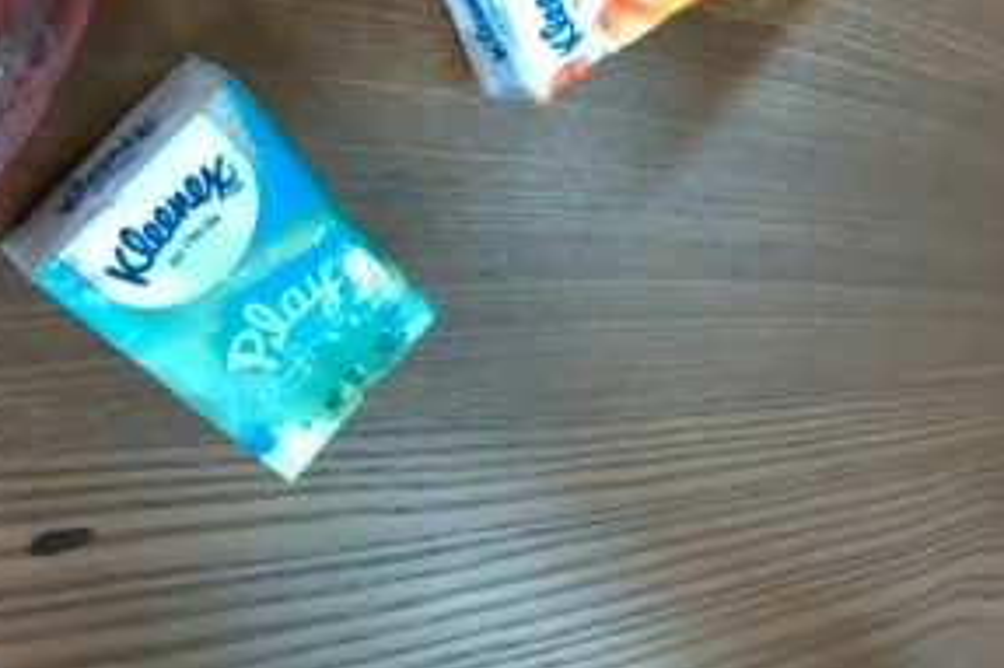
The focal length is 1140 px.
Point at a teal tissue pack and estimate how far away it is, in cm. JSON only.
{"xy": [190, 246], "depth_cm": 20.8}
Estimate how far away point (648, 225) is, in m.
0.331
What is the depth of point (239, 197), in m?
0.212
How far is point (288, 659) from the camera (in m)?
0.296
